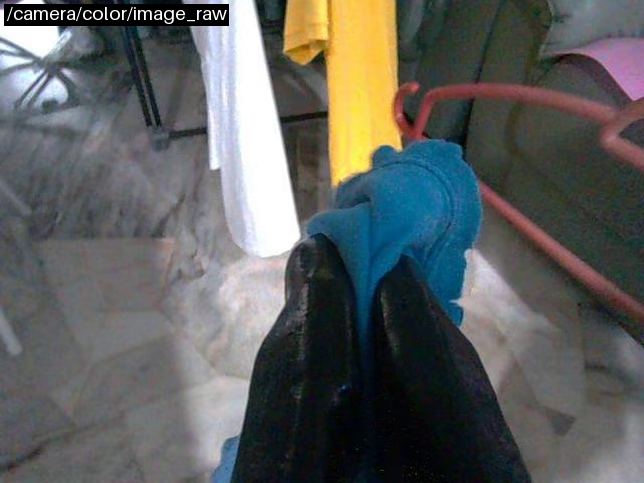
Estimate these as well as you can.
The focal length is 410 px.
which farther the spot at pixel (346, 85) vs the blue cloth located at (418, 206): spot at pixel (346, 85)
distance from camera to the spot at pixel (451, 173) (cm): 9.8
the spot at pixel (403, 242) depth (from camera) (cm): 8.0
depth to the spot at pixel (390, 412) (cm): 6.2
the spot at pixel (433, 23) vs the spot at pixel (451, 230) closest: spot at pixel (451, 230)
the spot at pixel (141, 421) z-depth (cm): 70.2
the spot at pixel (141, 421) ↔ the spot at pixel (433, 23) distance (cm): 112.3
